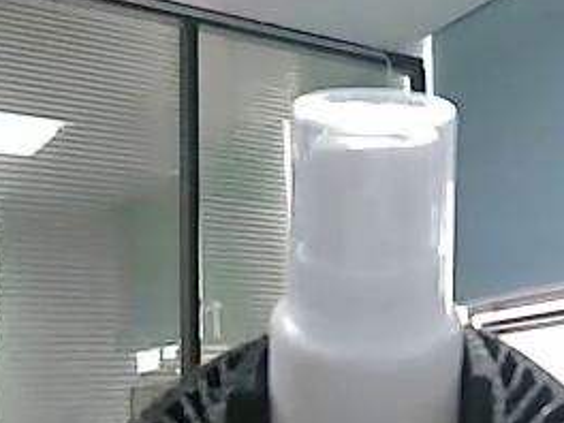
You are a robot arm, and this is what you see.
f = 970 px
The range from the camera to the point at 193,116 is 3.16 m.
The point at 56,394 appears at a camera distance of 2.80 m.
Judging by eye, the point at 473,174 is 3.15 m from the camera.
